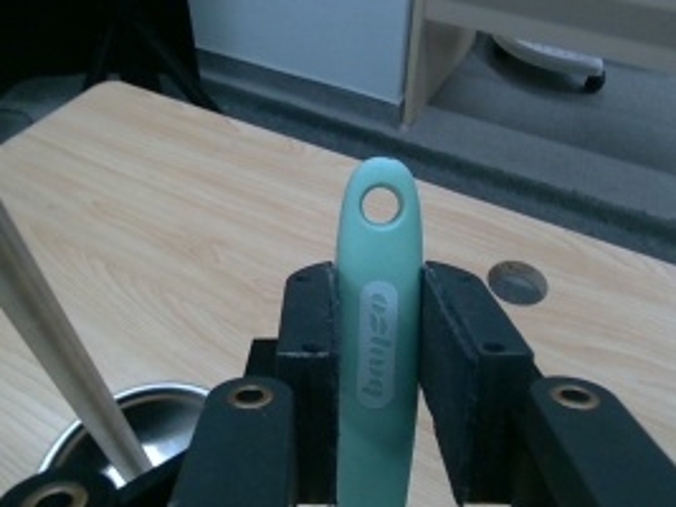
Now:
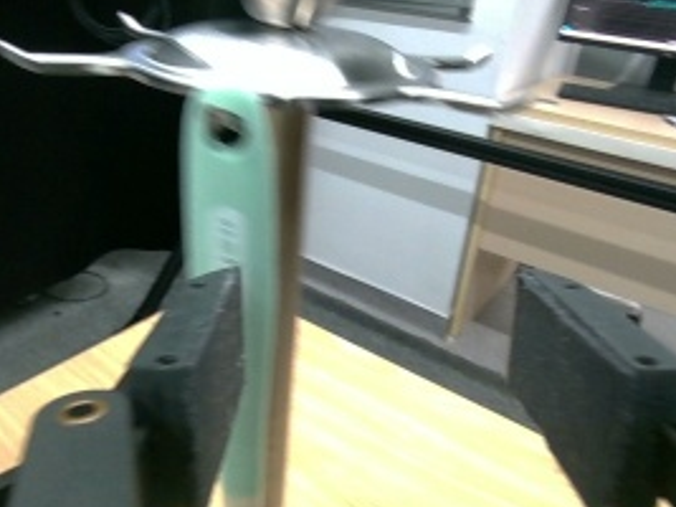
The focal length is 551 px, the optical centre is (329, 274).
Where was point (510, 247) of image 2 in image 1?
[460, 12]
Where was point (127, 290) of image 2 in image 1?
hidden
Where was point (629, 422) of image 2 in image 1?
on the gripper
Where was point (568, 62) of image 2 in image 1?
out of view
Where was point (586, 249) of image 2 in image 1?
[540, 2]
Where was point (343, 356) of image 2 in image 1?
[245, 142]
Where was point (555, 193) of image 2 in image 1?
out of view
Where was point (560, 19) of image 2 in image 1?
out of view
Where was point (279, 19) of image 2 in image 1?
out of view
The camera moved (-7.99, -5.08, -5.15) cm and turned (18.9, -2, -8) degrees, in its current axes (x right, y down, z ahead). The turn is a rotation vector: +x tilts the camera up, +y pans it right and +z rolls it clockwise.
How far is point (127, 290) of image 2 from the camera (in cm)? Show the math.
In image 1: hidden, so can't triangulate
Depth by eye ≈ 185.0 cm
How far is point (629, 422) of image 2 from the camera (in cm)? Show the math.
In image 1: it moves with the camera, so can't triangulate
Depth by eye ≈ 7.1 cm
